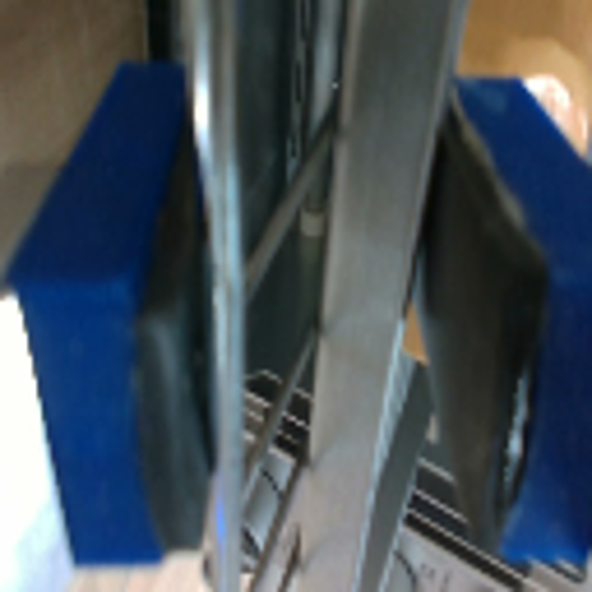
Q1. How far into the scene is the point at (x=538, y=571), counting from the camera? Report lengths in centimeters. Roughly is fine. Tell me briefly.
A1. I'd say 24 centimeters.

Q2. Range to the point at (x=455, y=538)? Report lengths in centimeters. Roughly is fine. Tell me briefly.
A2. It's roughly 25 centimeters from the lens.

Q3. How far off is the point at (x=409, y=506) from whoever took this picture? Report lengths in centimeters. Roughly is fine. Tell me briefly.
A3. Approximately 26 centimeters.

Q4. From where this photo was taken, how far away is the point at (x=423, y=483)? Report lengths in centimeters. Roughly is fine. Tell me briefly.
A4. 26 centimeters or so.

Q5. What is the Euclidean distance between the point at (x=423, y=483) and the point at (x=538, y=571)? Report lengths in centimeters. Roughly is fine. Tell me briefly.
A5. approx 5 centimeters

